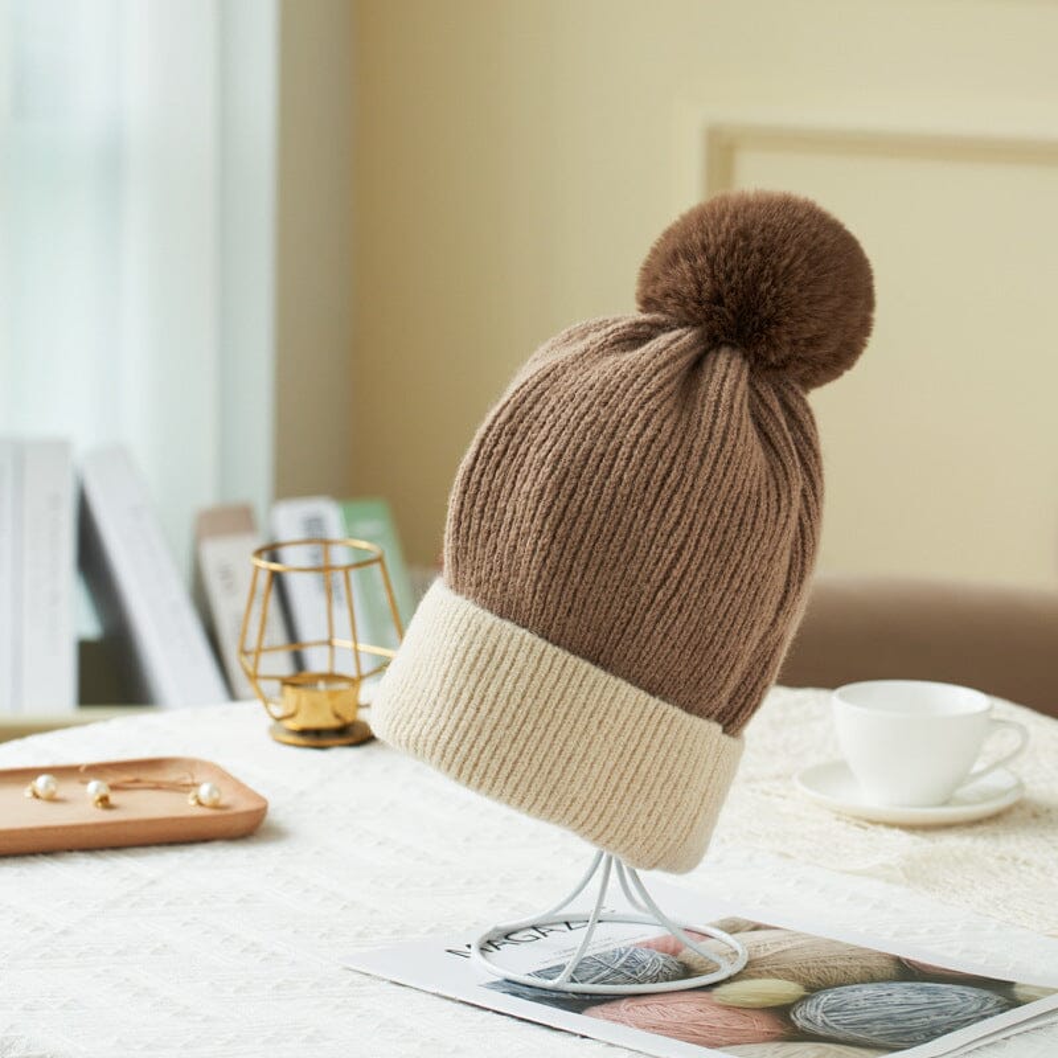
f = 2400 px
distance camera the beige hat cuff at column 553, row 734
Roughly 120 centimeters.

distance camera the white saucer at column 958, row 808
Roughly 158 centimeters.

distance camera the brown pom pom at column 766, row 282
Roughly 123 centimeters.

distance camera the metal hat stand at column 598, row 914
Roughly 129 centimeters.

